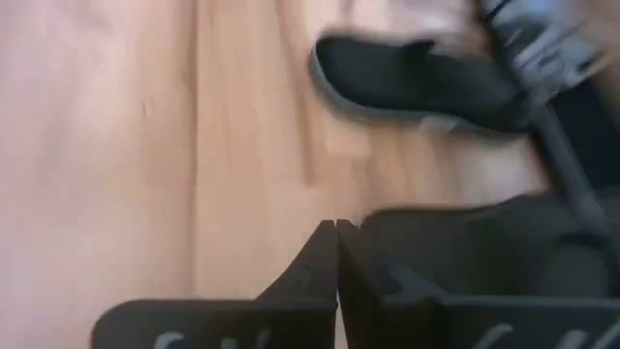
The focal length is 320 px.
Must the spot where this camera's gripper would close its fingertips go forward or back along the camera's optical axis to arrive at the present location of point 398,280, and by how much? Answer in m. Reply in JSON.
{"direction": "back", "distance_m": 0.045}

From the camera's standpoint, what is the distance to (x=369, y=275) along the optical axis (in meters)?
0.067

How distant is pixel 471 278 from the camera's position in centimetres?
19.9

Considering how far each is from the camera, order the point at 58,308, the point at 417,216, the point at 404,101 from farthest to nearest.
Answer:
the point at 404,101, the point at 417,216, the point at 58,308

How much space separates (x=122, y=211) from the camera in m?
0.150

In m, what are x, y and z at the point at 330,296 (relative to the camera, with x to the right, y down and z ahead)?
(0.004, 0.022, 0.058)

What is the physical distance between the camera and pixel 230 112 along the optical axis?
0.198 meters

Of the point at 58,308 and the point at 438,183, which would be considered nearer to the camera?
the point at 58,308

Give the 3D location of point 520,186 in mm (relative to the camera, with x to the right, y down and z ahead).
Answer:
(211, 10, 309)

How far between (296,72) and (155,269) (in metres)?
0.166

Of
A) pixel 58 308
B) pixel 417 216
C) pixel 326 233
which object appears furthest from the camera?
pixel 417 216

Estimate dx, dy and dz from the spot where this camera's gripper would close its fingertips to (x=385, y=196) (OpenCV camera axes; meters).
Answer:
(0.045, -0.004, 0.118)

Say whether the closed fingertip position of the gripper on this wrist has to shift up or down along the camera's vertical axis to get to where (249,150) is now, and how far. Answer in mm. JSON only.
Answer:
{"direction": "up", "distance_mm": 34}

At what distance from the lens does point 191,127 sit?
183 mm

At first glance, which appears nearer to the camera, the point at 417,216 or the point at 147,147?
the point at 147,147

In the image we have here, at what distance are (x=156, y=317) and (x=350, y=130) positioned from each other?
21.6 centimetres

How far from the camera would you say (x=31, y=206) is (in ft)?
0.446

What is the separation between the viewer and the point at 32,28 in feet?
0.549

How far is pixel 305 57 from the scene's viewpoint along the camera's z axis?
9.79 inches

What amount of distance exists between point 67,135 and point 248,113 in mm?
97

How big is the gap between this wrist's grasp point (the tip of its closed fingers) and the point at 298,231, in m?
0.080

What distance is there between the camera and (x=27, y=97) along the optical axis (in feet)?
0.502

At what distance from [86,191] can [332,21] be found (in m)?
0.236

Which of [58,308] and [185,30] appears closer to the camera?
[58,308]

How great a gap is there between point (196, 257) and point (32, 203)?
7.4 cm

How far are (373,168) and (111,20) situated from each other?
0.639 ft

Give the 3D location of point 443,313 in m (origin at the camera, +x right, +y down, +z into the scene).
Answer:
(0.016, 0.017, 0.038)
